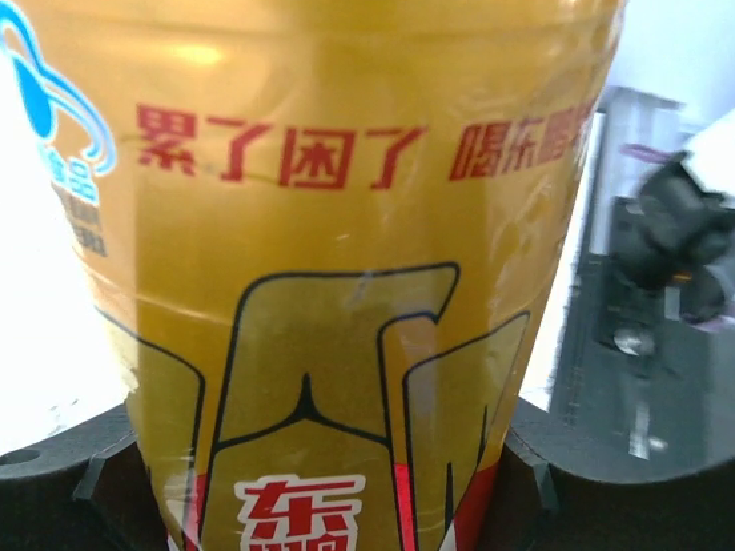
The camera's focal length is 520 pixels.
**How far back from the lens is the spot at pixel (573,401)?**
471 millimetres.

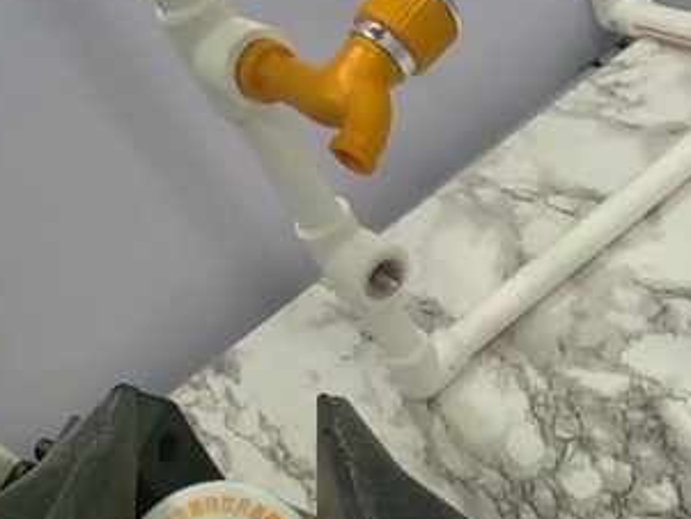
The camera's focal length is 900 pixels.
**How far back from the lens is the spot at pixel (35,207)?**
642 millimetres.

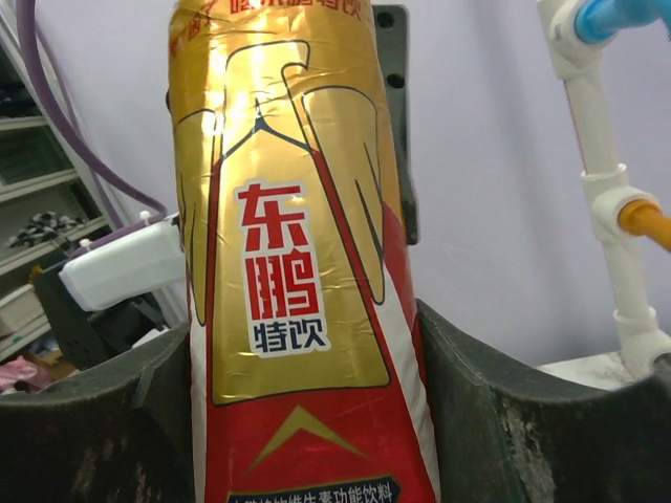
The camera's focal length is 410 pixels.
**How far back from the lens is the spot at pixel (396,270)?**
102 millimetres.

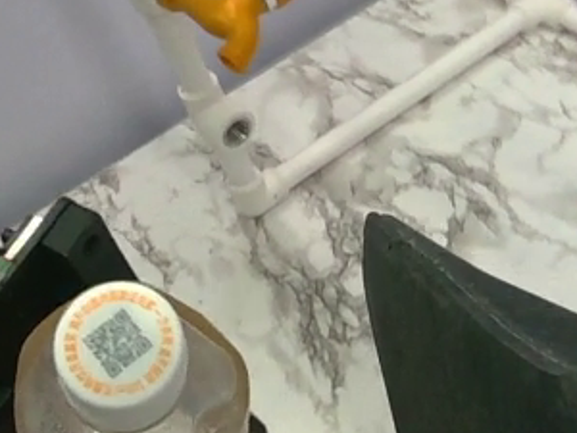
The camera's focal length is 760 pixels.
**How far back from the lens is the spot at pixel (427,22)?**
842 millimetres.

